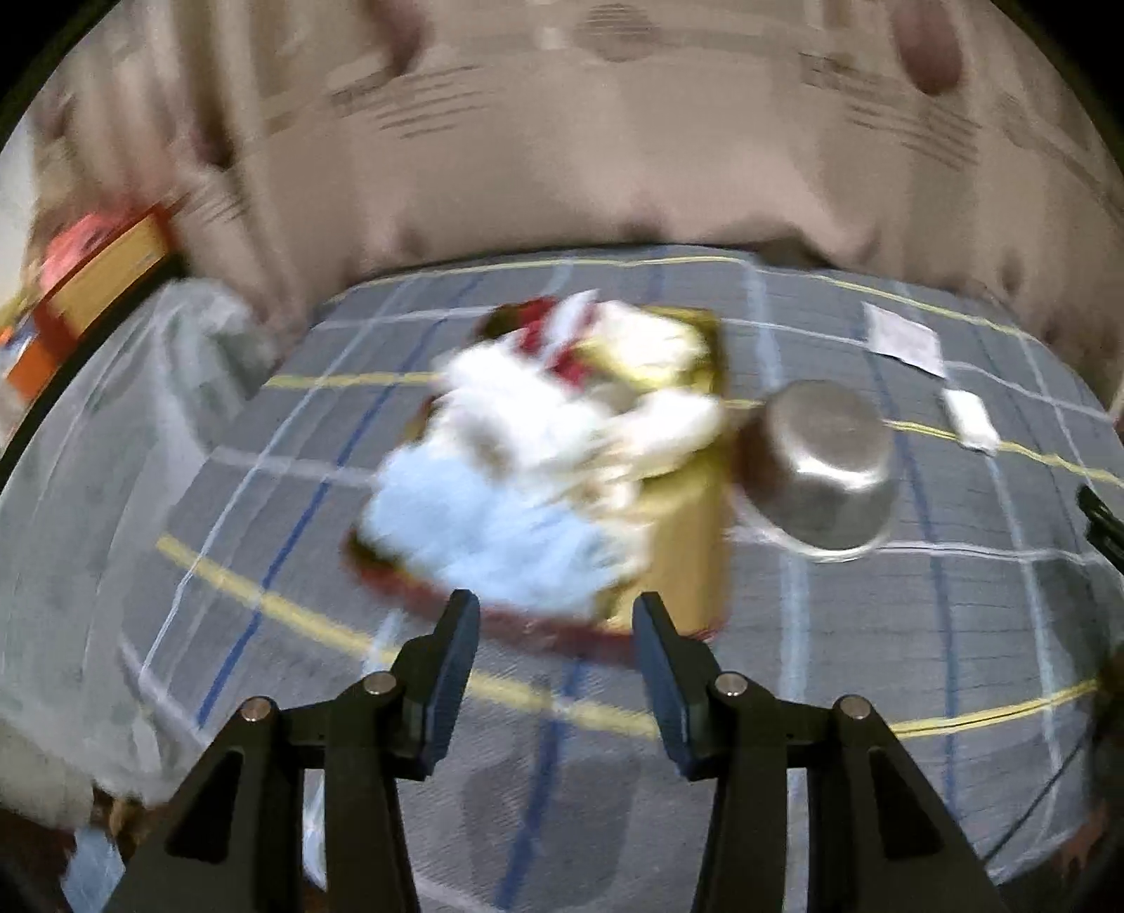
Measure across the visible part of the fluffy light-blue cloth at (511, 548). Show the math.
Physical size: about 10.7 cm
Endpoints: (378, 489), (602, 589)
Size in pixels = sqrt((602 - 378)^2 + (589 - 489)^2) = 245 px
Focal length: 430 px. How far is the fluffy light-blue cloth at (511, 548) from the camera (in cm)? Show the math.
Depth = focal length * physical size / size in pixels = 430 * 10.7 / 245 = 18.8 cm
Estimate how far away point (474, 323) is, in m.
0.397
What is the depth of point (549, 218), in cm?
42.9
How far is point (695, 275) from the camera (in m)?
0.393
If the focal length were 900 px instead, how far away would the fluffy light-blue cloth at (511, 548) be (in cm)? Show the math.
Depth = focal length * physical size / size in pixels = 900 * 10.7 / 245 = 39.3 cm
